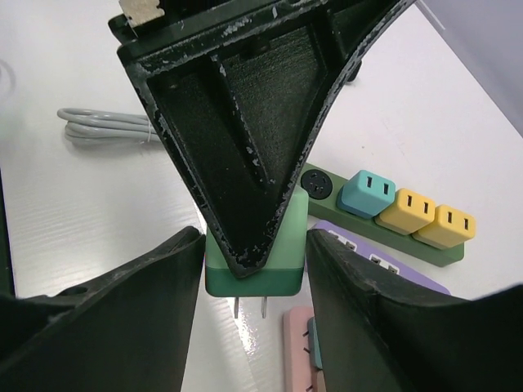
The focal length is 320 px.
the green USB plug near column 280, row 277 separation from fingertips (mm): 29
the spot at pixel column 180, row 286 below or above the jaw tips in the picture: below
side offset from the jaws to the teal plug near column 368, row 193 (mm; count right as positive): 105
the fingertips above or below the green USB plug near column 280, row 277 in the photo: above
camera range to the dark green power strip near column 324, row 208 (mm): 341
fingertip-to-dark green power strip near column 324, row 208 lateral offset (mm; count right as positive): 71
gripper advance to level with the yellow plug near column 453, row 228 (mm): 89
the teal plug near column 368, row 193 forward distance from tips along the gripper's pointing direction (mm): 113
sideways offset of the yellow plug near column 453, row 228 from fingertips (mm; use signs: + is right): 187
